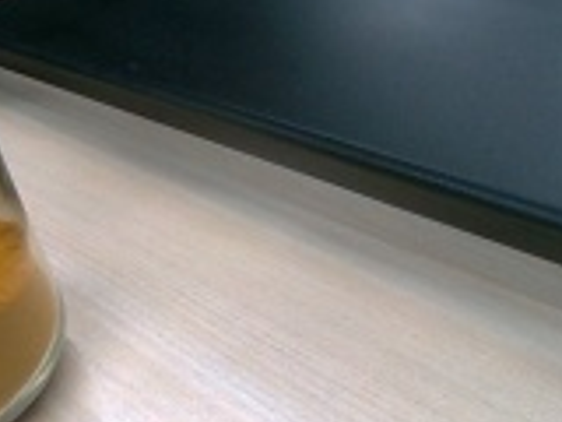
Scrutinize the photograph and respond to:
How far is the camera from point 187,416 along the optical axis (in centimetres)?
19.0

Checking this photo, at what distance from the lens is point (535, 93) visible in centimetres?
28.2

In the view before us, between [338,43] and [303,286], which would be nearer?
[303,286]

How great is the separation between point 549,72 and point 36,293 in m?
0.206

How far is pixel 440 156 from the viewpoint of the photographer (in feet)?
0.825

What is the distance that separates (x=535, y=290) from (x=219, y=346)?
0.087m

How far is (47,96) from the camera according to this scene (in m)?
0.342

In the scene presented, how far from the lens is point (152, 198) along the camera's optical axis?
0.266 m

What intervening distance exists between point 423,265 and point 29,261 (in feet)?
0.365

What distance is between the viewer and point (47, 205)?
269 mm

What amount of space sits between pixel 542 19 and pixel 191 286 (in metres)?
0.202

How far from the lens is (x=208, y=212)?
0.257 metres

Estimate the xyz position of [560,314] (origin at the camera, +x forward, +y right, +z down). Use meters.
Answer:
(0.209, 0.071, 0.026)

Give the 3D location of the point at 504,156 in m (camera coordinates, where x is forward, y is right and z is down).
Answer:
(0.249, 0.070, -0.018)

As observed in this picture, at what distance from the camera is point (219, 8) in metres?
0.380

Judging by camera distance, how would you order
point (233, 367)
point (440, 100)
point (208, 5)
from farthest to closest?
1. point (208, 5)
2. point (440, 100)
3. point (233, 367)

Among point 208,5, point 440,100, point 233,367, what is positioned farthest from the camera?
point 208,5

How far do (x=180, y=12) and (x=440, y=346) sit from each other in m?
0.242

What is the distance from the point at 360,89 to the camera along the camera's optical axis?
29.5 cm

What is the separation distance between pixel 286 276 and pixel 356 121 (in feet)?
0.242

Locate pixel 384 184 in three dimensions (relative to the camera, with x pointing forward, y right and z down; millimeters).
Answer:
(247, 32, -9)

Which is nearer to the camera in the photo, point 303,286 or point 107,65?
point 303,286
